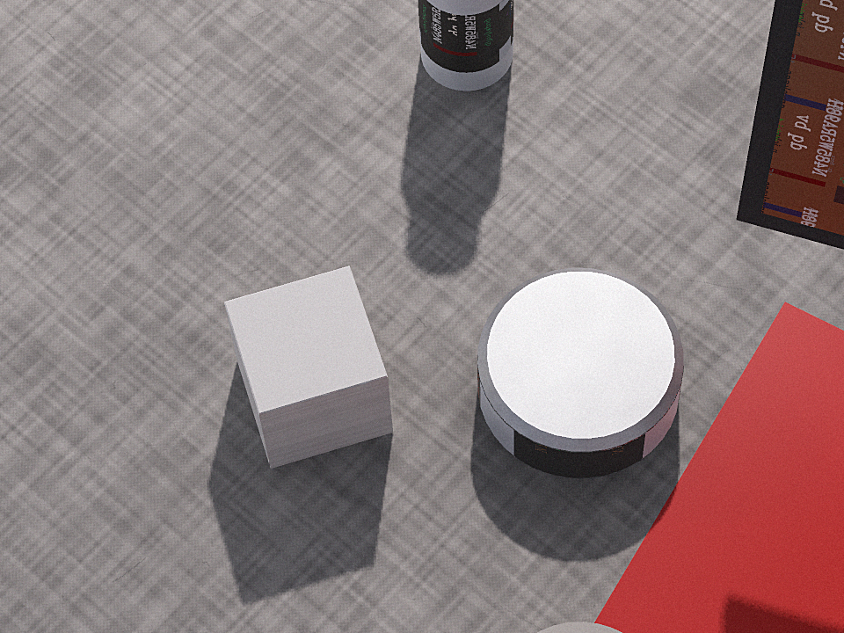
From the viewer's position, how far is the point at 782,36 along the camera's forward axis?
78.9cm

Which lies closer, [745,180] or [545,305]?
[745,180]

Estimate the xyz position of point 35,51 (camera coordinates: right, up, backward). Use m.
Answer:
(-0.179, 0.123, -1.077)

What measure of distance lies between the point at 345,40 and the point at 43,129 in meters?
0.144

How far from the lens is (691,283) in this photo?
3.313 feet

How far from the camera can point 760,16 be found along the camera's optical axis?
107.4 centimetres

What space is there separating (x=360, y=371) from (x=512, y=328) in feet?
0.230

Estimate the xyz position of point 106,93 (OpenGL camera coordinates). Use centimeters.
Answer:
(-14.4, 10.2, -106.5)

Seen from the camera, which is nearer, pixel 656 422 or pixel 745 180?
pixel 745 180

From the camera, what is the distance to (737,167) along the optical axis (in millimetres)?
1036

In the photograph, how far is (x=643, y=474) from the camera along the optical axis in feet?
3.178

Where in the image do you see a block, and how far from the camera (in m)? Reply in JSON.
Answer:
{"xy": [310, 367], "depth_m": 0.936}

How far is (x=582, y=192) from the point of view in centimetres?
103.3

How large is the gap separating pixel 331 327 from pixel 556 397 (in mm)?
96

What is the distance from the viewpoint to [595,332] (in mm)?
961

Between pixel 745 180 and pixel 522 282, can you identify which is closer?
pixel 745 180

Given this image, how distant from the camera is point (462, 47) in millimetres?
1029

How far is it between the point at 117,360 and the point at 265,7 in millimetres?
192
